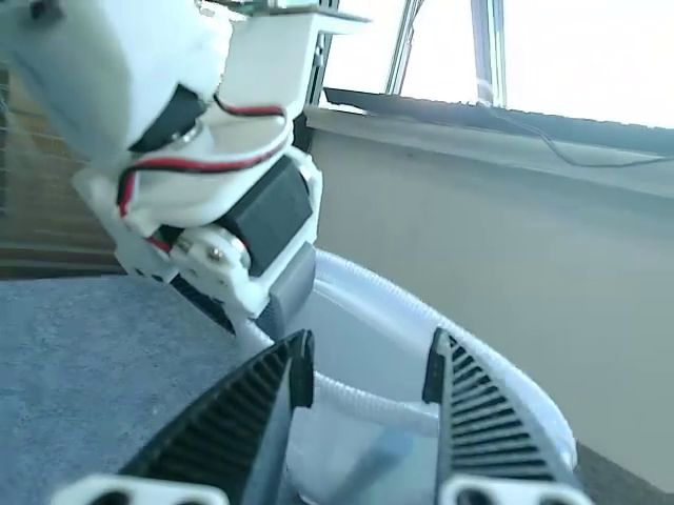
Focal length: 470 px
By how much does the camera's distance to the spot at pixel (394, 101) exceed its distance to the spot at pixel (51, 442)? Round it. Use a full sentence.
Seen from the camera, the spot at pixel (394, 101) lies further off than the spot at pixel (51, 442) by about 30 centimeters.
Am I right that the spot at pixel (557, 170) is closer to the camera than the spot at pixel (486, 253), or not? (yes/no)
Yes.
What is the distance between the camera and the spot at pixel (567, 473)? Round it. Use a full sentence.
Measured from the camera, the spot at pixel (567, 473) is 8 centimeters away.
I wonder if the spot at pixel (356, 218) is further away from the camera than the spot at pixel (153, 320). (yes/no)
Yes.
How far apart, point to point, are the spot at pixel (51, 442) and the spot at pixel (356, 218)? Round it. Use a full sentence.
As the crow flies, the spot at pixel (51, 442) to the spot at pixel (356, 218) is 45 centimeters.
